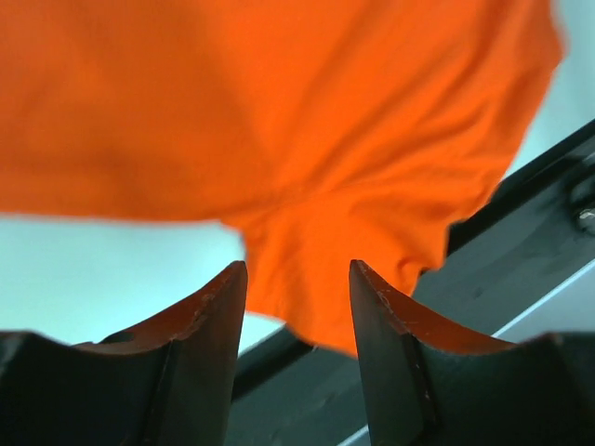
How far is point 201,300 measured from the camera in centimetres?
10.0

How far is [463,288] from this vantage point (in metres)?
0.34

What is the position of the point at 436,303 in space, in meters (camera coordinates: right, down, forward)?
(0.129, 0.075, 0.337)

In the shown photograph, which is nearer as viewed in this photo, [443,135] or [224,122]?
[224,122]

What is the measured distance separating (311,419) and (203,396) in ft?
0.94

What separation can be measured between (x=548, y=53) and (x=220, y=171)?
25.8 cm

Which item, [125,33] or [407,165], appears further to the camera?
[407,165]

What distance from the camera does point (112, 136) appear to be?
215 millimetres

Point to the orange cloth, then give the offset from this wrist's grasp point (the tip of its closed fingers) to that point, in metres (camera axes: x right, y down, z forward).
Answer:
[307,139], offset (0.008, -0.075, 0.098)

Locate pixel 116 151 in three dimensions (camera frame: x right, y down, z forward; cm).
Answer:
(-11.0, -4.3, 21.8)

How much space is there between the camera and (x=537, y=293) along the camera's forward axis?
371 mm

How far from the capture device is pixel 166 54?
20.8cm

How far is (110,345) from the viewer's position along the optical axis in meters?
0.07

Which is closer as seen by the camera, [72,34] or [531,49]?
[72,34]

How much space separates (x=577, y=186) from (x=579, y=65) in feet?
0.35

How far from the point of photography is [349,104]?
0.25 meters

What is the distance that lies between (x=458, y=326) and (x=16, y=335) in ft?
0.27

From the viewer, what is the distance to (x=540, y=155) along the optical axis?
321mm
